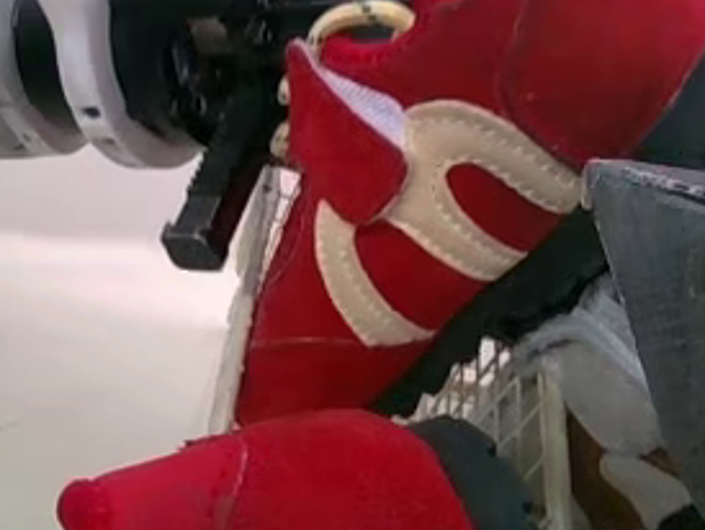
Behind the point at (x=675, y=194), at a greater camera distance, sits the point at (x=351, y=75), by 0.08 meters.
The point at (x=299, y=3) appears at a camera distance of 0.22 meters.
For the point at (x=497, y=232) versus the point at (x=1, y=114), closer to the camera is the point at (x=497, y=232).
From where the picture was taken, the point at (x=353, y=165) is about 0.18 meters away.
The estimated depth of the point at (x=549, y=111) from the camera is 0.17 meters.
